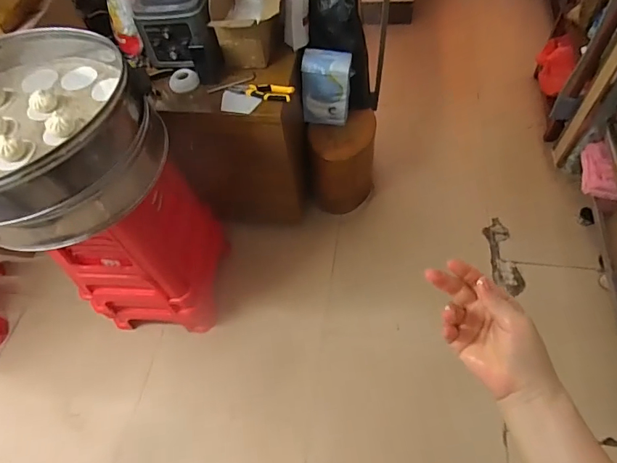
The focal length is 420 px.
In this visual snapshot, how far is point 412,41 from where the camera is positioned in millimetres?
2271

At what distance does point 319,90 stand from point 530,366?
1224 millimetres

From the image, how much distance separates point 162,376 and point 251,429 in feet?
1.22

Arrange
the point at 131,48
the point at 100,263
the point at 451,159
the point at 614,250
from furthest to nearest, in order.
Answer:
1. the point at 451,159
2. the point at 614,250
3. the point at 131,48
4. the point at 100,263

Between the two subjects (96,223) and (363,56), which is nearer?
(96,223)

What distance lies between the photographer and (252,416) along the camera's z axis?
145.1cm

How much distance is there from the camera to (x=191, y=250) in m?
1.36

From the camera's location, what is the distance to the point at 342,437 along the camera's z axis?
143.1cm

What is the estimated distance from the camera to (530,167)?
179.3cm

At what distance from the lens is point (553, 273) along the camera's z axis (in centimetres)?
158.7

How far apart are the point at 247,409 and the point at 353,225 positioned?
2.621 ft

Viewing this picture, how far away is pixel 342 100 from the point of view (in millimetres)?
1431

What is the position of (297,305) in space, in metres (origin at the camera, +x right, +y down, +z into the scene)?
(-0.040, 0.281, 1.601)

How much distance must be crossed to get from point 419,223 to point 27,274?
1.60 meters

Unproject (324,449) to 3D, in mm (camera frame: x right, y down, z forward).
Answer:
(54, 726, 1399)

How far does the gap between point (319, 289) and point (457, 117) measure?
1.06 meters

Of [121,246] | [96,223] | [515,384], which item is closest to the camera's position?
[515,384]

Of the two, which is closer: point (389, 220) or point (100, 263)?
point (100, 263)

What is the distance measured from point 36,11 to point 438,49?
183.2 cm

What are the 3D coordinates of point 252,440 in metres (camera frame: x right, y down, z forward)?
(-0.189, 0.701, 1.411)

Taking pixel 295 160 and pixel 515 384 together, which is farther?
pixel 295 160

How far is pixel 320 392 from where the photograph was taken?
1.49 metres

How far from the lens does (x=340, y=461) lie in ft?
4.57
